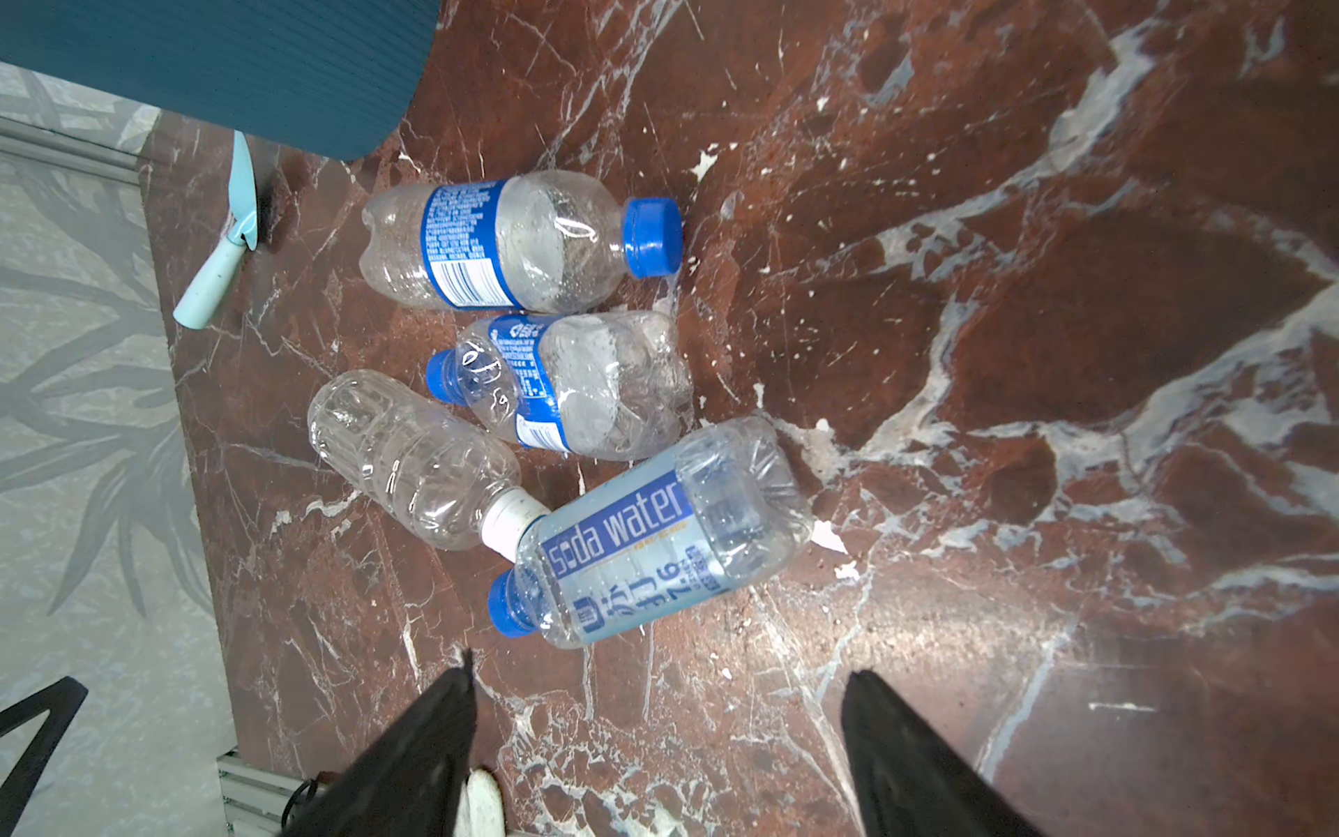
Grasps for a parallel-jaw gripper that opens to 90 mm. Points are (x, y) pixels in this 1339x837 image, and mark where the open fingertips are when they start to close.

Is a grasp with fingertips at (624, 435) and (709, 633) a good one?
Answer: Yes

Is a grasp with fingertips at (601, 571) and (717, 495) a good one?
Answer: No

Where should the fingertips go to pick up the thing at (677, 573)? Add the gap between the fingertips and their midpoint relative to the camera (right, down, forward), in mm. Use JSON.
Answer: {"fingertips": [[614, 455], [683, 628]], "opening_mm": 75, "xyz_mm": [-2, 48, 206]}

